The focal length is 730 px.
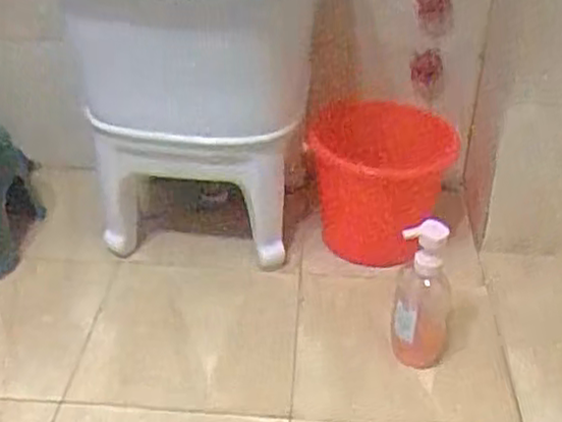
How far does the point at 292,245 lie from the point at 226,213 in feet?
0.393

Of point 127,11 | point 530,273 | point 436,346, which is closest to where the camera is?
point 127,11

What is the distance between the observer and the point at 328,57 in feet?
3.757

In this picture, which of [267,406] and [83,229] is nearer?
[267,406]

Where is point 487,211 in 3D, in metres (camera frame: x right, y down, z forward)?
(0.361, 0.001, 1.283)

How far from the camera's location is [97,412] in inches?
37.97

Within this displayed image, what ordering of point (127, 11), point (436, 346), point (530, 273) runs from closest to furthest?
1. point (127, 11)
2. point (436, 346)
3. point (530, 273)

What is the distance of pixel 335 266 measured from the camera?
3.805ft

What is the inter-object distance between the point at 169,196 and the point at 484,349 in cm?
54.8

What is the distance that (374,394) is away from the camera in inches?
40.24

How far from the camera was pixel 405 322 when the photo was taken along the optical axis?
101.0cm

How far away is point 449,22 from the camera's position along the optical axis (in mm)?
1258

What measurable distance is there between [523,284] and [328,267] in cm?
31.3

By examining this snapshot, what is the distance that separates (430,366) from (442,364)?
2.8cm

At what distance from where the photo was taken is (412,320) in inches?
39.42

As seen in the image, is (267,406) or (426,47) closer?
(267,406)

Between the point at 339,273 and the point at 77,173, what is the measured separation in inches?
19.93

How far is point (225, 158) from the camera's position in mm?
1057

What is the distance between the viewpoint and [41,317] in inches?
44.86

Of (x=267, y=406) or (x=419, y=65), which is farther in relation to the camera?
(x=419, y=65)

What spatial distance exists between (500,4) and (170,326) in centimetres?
73.6

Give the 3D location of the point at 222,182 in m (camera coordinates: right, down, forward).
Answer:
(-0.090, -0.043, 1.125)

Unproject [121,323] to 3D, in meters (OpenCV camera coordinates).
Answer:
(-0.244, 0.172, 1.119)
